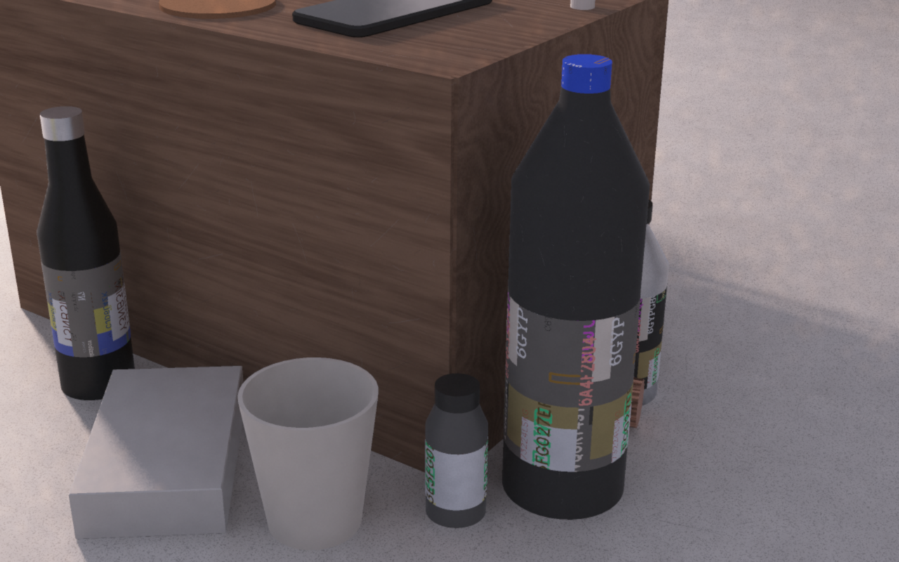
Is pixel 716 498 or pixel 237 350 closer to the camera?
pixel 716 498

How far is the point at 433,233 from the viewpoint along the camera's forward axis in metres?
0.791

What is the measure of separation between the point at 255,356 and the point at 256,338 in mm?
17

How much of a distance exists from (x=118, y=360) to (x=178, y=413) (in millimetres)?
112

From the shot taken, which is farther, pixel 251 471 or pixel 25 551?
pixel 251 471

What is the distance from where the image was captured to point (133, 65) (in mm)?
899

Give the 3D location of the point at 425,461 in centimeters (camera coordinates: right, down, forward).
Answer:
(-1.6, 12.2, 81.6)

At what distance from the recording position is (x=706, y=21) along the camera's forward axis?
211.3 centimetres

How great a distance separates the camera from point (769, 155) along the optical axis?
149.4cm

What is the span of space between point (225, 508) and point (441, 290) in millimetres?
207

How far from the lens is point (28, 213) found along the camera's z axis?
104.8 centimetres

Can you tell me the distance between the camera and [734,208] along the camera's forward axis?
133.7 cm

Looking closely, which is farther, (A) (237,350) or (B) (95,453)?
(A) (237,350)

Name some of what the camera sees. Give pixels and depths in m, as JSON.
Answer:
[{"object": "bottle", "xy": [573, 303], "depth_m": 0.756}]

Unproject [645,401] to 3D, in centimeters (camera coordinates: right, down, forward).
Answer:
(15.7, 9.7, 96.4)

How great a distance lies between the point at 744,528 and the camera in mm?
822

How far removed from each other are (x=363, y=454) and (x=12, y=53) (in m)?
0.466

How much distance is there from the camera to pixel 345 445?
2.488 ft
